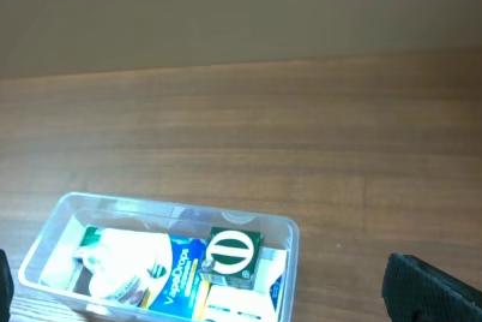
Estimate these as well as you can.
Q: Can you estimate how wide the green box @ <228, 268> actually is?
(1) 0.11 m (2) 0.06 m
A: 2
